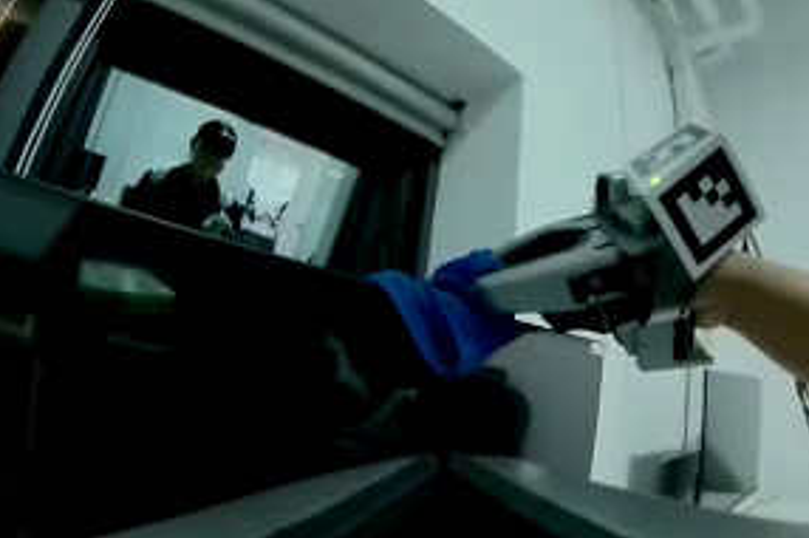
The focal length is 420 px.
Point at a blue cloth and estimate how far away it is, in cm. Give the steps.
Pixel: (451, 327)
Edge pixels: (436, 271), (474, 369)
Apparent size = √((474 − 436)² + (369 − 271)²) = 105 px
Physical size ≈ 6.9 cm
Depth = focal length × physical size / apparent size = 420 × 6.9 / 105 = 27.6 cm
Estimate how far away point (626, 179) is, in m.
0.269
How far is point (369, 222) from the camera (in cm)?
97.9
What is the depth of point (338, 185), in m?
0.993
